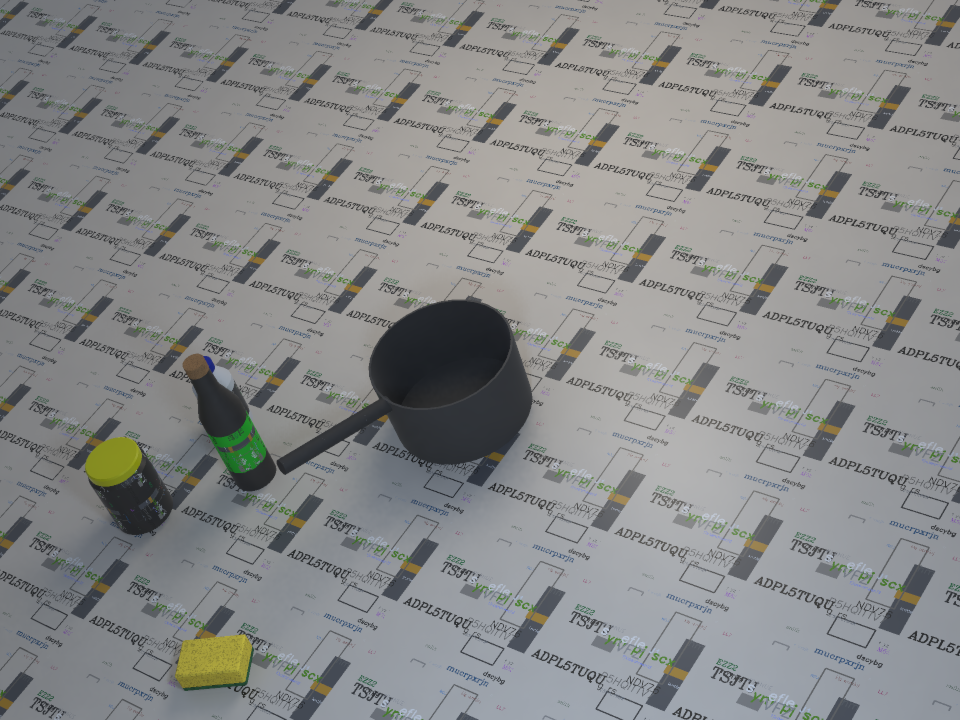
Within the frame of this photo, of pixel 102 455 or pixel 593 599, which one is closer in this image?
pixel 593 599

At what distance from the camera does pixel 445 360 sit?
2565mm

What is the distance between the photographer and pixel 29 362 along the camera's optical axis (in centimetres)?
283.1

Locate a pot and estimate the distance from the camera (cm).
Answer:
[437,375], 255.9 cm

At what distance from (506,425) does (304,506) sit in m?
0.296

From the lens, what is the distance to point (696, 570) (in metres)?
2.211

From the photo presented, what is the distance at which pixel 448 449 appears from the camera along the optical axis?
2.417 meters

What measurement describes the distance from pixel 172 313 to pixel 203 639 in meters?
0.678

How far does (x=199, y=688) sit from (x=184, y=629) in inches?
4.14

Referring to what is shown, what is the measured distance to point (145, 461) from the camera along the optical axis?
8.061ft

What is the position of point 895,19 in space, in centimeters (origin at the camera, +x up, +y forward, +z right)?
(52.8, 283.0, 64.4)

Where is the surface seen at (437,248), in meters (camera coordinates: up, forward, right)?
(0.168, 2.753, -0.064)

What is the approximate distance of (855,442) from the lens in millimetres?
2280

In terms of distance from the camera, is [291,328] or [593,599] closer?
[593,599]

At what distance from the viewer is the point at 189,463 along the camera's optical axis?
2.580 meters

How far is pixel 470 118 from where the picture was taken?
2.952 metres

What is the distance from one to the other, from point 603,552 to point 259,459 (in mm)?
510

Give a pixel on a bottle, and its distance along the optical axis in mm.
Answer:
(230, 428), 2421 mm

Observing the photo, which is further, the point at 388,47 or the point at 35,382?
the point at 388,47
